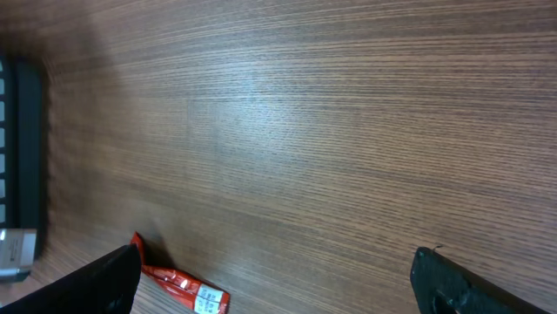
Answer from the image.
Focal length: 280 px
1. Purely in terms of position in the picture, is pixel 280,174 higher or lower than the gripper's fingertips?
In the picture, pixel 280,174 appears higher than the gripper's fingertips.
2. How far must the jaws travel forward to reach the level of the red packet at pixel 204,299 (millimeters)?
131 mm more.
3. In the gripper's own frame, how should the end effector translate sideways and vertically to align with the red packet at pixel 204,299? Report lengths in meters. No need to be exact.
Go 0.08 m left and 0.18 m down.
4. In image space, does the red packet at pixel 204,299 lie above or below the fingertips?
In the picture, the red packet at pixel 204,299 is below the fingertips.
